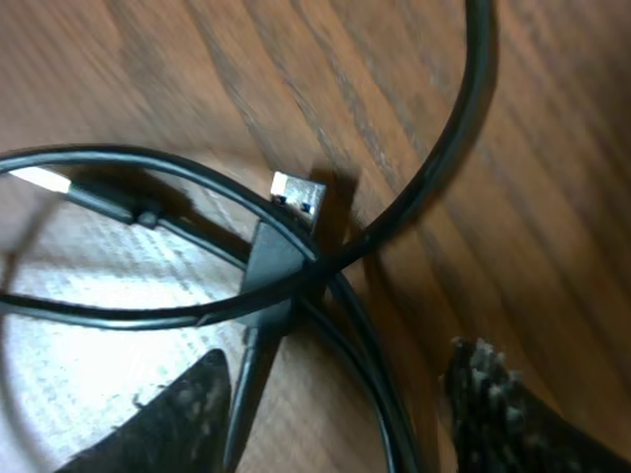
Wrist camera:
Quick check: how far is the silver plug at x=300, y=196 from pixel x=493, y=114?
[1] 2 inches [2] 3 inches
1
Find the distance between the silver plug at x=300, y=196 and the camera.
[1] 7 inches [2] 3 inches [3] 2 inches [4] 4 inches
4
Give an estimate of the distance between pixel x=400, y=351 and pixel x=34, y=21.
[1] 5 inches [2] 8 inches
1
